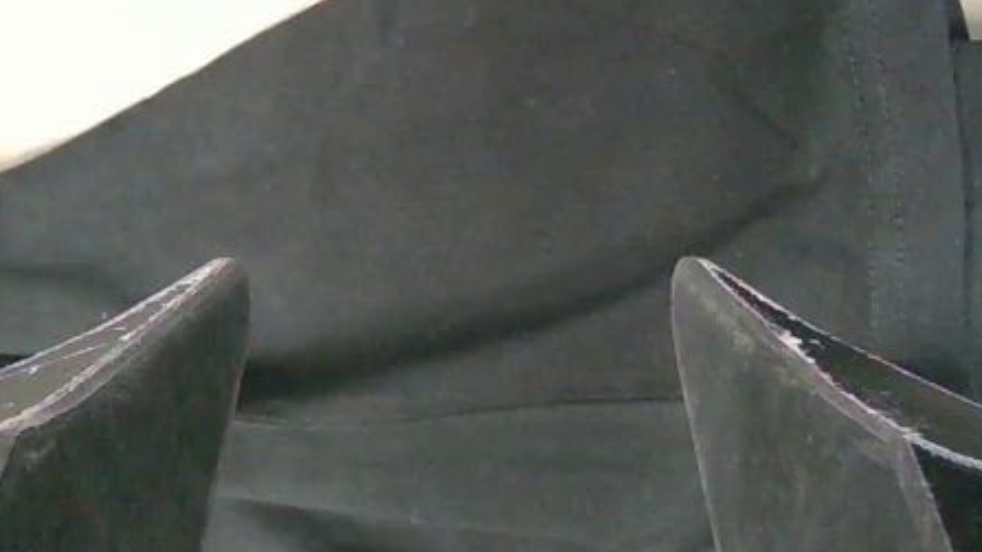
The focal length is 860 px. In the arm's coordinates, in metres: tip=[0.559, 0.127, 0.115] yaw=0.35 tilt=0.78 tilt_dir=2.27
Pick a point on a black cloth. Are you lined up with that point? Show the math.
Black cloth: at (704, 53)
Where the gripper would land if lowered straight down: (567, 191)
Offset right in the picture ≈ 0.034 m
Offset up in the picture ≈ 0.038 m
Picture right, in the arm's axes = (cos(yaw), sin(yaw)) = (cos(0.35), sin(0.35)) = (0.939, 0.343)
Picture up, in the arm's axes = (-sin(yaw), cos(yaw)) = (-0.343, 0.939)
Move = offset right × picture right + offset up × picture up = 0.034 × (0.939, 0.343) + 0.038 × (-0.343, 0.939) = (0.019, 0.047) m
New position = tip + move = (0.559, 0.127) + (0.019, 0.047) = (0.578, 0.174) m
Distance to move = √(0.019² + 0.047²) = 0.051 m
Lined up (within 0.02 m)? 0.051 ≥ 0.02, so no
